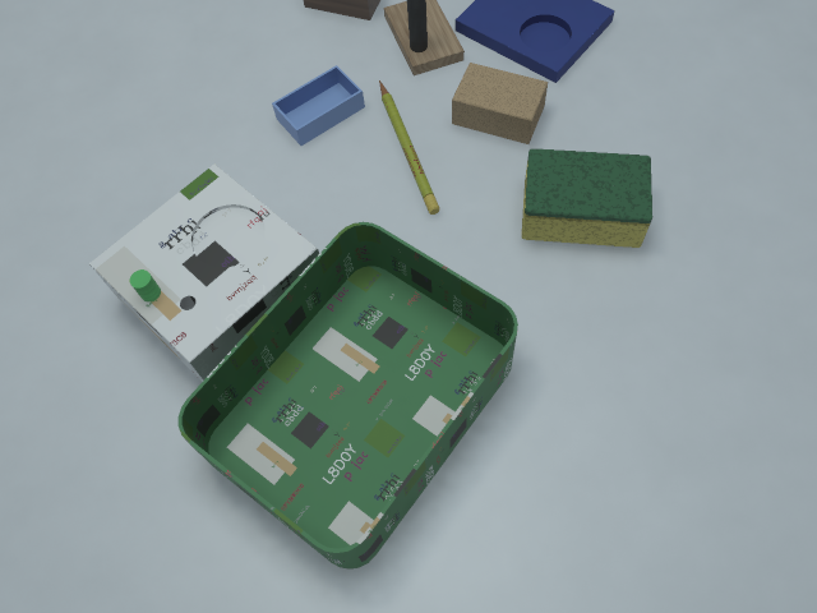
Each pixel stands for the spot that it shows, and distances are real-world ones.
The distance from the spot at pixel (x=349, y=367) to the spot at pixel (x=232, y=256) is 11 cm.
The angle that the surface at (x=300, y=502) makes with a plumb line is 90 degrees.
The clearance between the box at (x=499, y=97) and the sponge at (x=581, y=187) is 4 cm.
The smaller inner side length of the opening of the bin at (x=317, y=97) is 4 cm.
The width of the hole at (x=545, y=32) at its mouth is 5 cm.
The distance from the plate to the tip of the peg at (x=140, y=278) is 2 cm.
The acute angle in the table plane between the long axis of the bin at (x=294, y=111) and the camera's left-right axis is 37 degrees.
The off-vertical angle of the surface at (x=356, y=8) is 0 degrees.
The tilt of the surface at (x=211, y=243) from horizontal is 0 degrees.
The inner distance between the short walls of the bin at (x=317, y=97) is 6 cm.
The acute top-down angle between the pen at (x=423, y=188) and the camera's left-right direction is 72 degrees.
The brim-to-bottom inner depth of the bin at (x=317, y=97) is 2 cm.
